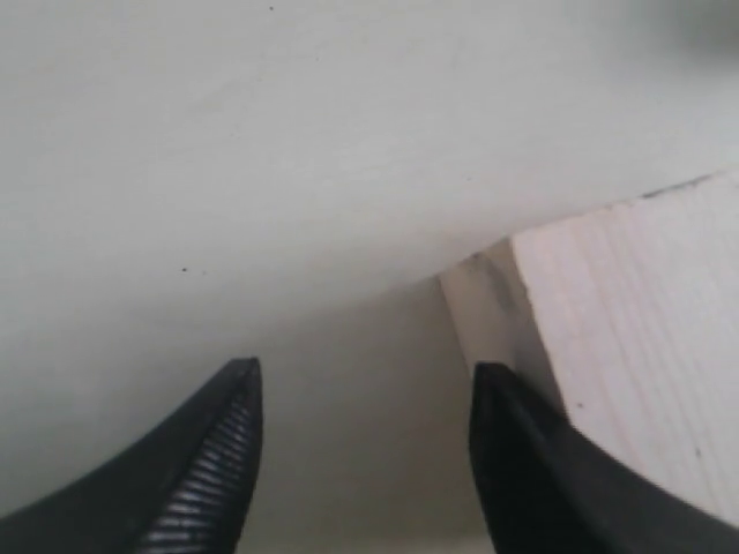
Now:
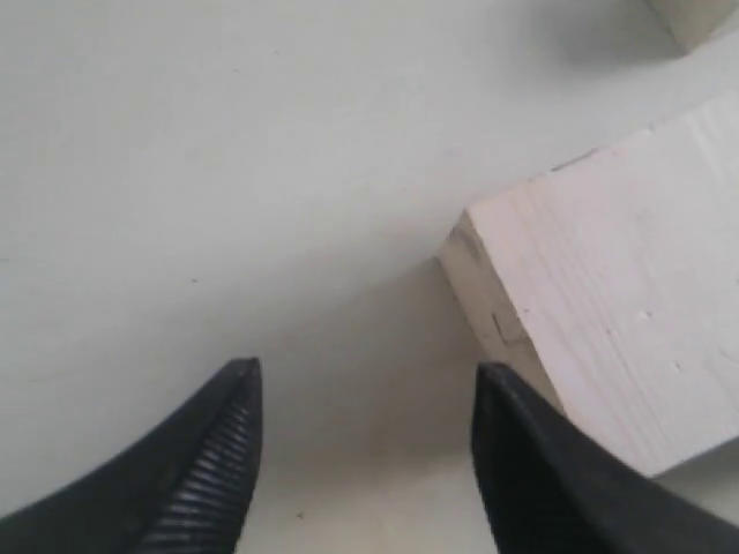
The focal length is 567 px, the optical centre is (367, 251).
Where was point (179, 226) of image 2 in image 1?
[167, 195]
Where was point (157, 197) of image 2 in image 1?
[142, 153]
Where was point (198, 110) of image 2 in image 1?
[206, 44]
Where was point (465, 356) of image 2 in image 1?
hidden
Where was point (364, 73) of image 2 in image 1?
[428, 22]
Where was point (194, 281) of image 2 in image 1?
[180, 268]
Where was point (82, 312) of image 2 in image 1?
[27, 294]
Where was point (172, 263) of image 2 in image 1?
[154, 242]
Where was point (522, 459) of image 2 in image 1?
on the gripper
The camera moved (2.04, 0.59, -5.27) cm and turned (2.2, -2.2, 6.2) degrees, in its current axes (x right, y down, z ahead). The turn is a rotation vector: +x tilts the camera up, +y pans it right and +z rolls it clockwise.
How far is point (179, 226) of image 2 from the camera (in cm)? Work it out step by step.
Match in image 1: (167, 195)
Lens distortion: small
Corrected for the turn = (167, 195) rotated by (-2.2, 2.2, -6.2) degrees = (188, 238)
Parallax in y = 238 - 226 = 12 px
Pixels from centre = 238 - 251 = -13 px
Depth = (focal length * move down - pixels from centre * move ahead) / parallax = (567 * 0.59 - (-13) * (-5.27)) / 12 = (334.53 - 68.51) / 12 = 266.02 / 12 = 22.2 cm
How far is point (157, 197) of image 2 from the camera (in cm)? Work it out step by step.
Match in image 1: (142, 153)
Lens distortion: small
Corrected for the turn = (142, 153) rotated by (-2.2, 2.2, -6.2) degrees = (160, 200)
Parallax in x = 160 - 157 = 3 px, too small to triangulate
Estimated depth ~ 23.3 cm
